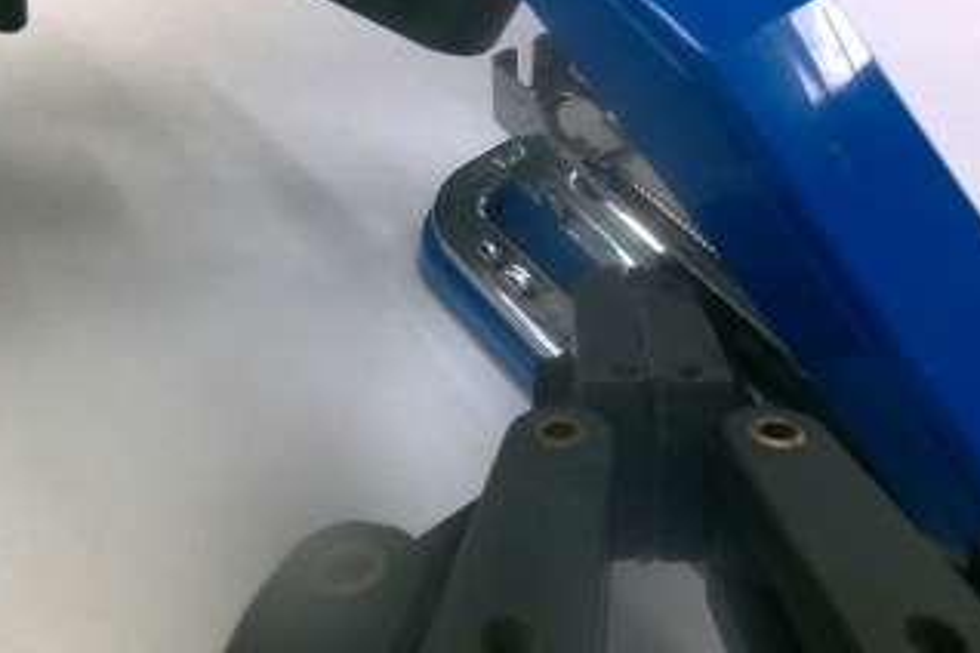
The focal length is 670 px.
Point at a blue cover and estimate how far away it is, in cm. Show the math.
Location: (713, 47)
Edges: (736, 272), (922, 134)
Span in the image = sqrt((922 - 736)^2 + (272 - 134)^2) = 232 px
True span: about 2.6 cm
Distance from the camera = focal length * true span / span in the image = 670 * 2.6 / 232 = 7.5 cm
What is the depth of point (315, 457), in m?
0.114
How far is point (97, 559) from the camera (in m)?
0.104
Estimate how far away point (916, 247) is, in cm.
7.3
